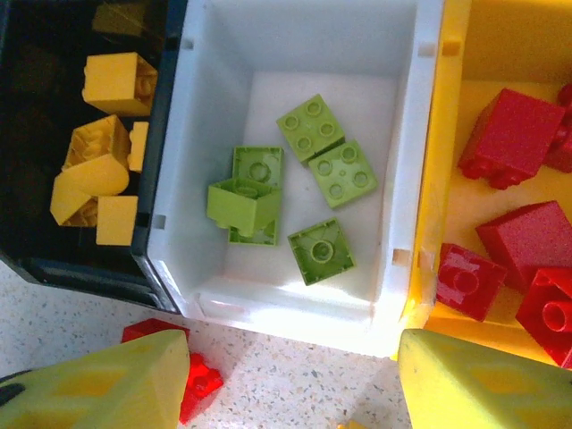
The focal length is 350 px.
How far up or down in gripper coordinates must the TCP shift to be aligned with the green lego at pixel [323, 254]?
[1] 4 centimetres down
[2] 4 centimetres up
1

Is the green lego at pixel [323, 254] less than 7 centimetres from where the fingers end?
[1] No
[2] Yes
1

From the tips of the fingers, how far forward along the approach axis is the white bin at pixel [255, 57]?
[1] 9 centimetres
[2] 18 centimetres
2

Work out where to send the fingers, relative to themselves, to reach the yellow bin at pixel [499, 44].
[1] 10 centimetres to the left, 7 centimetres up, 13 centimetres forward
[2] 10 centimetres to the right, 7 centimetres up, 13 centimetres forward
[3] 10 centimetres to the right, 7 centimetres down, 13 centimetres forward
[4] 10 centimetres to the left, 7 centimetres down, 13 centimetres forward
2

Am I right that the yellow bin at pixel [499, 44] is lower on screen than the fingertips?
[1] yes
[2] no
2

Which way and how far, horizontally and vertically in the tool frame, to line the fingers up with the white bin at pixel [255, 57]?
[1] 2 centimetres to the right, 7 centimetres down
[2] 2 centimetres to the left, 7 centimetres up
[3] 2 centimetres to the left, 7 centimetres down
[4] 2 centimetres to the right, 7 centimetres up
2

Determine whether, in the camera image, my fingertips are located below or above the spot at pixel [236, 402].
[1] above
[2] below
1

